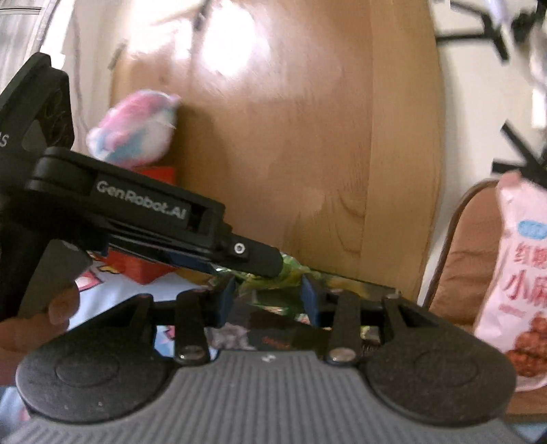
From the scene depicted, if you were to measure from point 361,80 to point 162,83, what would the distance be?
1.287ft

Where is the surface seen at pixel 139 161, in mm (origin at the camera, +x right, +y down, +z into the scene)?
(-208, -95, 365)

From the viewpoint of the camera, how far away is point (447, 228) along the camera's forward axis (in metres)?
0.26

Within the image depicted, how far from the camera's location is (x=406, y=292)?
0.981 ft

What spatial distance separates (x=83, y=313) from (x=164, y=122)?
324mm

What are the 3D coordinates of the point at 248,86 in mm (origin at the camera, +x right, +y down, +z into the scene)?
(-30, -200, 341)

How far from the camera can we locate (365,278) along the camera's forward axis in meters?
0.32

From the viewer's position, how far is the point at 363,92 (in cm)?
26.3

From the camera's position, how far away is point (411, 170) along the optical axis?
0.26 metres

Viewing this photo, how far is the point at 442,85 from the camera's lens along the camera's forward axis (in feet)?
0.72

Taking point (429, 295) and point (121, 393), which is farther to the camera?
point (429, 295)

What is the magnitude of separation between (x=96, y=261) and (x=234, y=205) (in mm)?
334

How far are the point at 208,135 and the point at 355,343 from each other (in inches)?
15.77

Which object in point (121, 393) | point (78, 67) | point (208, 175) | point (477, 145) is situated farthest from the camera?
point (78, 67)

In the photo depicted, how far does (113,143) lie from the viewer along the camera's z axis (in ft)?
1.05

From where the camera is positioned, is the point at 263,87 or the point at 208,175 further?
the point at 208,175

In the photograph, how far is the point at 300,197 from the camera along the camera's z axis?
0.34 meters
